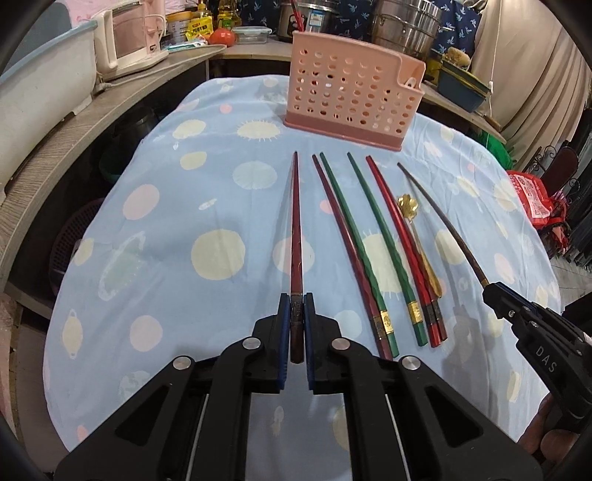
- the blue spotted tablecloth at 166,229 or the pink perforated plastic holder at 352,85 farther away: pink perforated plastic holder
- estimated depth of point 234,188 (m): 0.23
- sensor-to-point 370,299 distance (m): 0.17
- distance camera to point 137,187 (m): 0.21
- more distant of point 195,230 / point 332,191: point 332,191
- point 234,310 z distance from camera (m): 0.16
